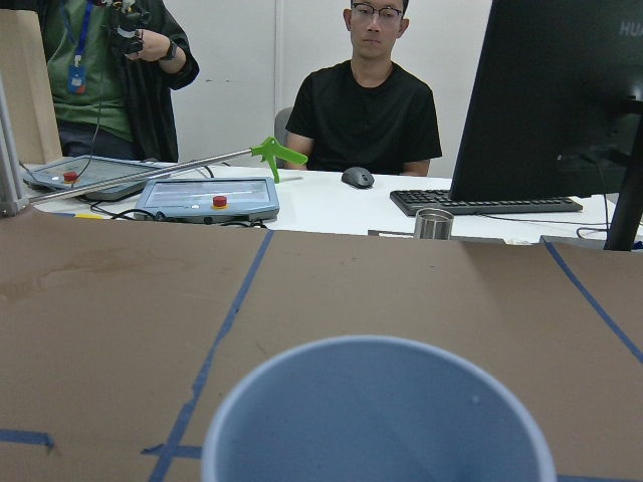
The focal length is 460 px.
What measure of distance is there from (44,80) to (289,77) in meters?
1.36

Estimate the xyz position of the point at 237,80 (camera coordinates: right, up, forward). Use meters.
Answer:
(-0.452, 0.841, 2.463)

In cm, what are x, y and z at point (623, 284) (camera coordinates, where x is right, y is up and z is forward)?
(37.3, -5.6, 57.6)

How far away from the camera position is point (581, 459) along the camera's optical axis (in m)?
0.33

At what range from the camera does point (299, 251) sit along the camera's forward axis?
62.5 cm

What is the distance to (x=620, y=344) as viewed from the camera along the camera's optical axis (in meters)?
0.46

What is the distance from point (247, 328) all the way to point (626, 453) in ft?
1.07

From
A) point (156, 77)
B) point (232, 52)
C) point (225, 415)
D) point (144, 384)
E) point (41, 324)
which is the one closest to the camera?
point (225, 415)

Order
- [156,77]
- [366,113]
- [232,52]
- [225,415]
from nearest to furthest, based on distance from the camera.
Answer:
[225,415], [366,113], [156,77], [232,52]

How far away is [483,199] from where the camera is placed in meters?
0.74

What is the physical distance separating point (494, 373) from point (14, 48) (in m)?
1.38

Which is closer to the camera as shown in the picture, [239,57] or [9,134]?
[9,134]

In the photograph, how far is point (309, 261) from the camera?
59.8 cm

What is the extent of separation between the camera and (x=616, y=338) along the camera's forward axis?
468 millimetres

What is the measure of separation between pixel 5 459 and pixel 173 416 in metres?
0.11

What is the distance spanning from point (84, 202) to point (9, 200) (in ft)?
1.24

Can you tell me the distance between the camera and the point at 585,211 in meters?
1.13

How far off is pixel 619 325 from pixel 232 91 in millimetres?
2323

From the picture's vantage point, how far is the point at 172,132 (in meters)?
1.75

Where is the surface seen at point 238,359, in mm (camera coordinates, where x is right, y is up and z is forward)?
(-75, -108, 414)

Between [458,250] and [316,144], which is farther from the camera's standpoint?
[316,144]

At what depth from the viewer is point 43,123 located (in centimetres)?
129.9

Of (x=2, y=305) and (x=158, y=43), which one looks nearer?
(x=2, y=305)
